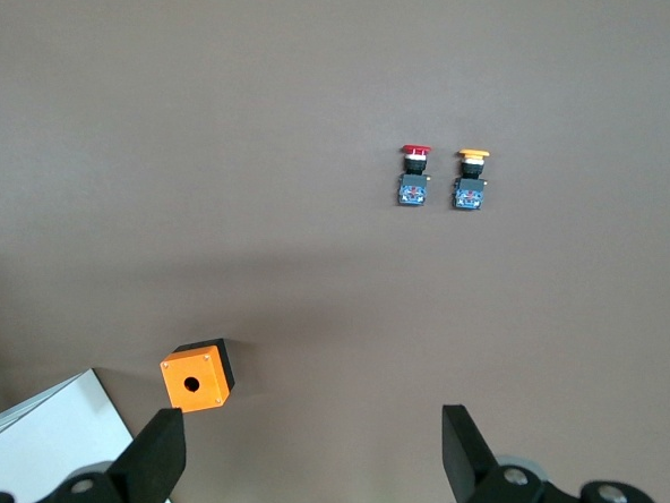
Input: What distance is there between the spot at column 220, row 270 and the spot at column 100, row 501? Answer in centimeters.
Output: about 55.0 cm
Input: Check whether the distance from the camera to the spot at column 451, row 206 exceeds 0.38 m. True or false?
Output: true
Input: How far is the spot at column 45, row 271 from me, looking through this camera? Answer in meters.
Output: about 0.649 m
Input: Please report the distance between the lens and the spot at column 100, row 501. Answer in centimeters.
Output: about 9.9 cm
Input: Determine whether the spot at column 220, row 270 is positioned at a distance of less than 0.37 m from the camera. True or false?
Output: false
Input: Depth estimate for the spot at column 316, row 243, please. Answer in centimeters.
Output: about 62.3 cm
